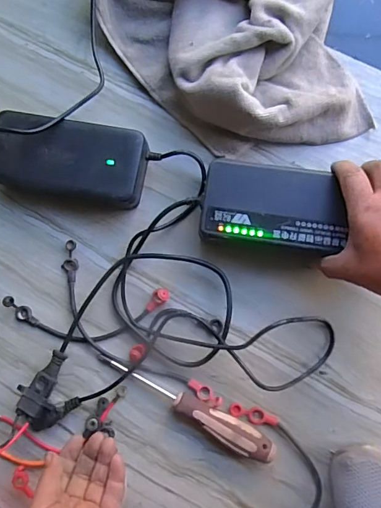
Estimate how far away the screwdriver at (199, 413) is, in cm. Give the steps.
Edges: (97, 358), (274, 455)
True size across the view ≈ 21.4 cm
Size in the image = sqrt((274 - 97)^2 + (455 - 358)^2) = 202 px
Focal length ≈ 440 px
Depth = focal length * true size / size in the image = 440 * 21.4 / 202 = 46.6 cm
